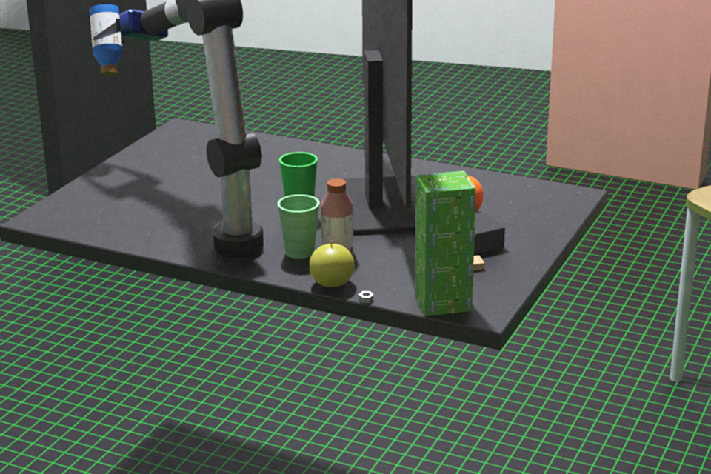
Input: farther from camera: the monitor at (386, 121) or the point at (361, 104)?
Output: the point at (361, 104)
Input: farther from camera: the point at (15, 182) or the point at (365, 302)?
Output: the point at (15, 182)
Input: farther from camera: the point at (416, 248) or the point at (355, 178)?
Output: the point at (355, 178)
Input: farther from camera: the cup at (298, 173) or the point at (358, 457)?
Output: the point at (358, 457)
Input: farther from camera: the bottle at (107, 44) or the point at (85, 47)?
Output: the point at (85, 47)
